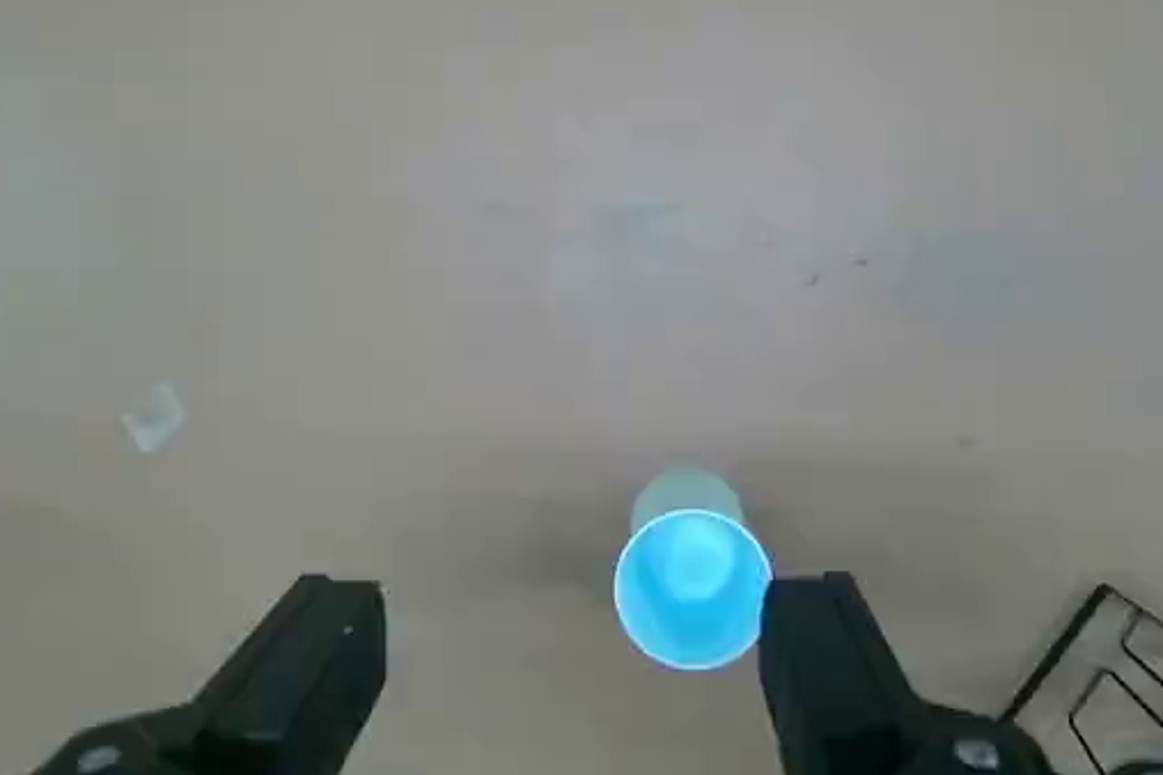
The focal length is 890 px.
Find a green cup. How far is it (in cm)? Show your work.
Location: (689, 491)
Edges: (634, 502), (736, 494)
Apparent size = √((736 − 634)² + (502 − 494)²) = 102 px
Actual size ≈ 6.7 cm
Depth = focal length × actual size ÷ apparent size = 890 × 6.7 ÷ 102 = 58.5 cm
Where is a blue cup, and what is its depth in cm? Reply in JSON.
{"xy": [693, 588], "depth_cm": 52.1}
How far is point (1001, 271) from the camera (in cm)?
57.7
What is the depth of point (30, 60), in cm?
60.7
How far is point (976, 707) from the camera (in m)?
0.582
